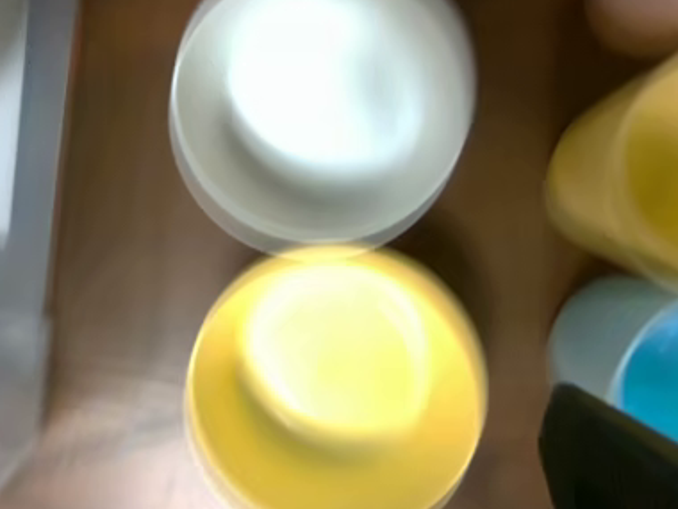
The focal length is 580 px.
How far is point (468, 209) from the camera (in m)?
0.269
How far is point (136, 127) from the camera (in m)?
0.287
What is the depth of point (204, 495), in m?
0.289
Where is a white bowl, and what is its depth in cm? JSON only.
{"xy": [322, 102], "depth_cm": 27.3}
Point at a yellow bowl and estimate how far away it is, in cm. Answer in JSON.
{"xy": [338, 384], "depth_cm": 27.8}
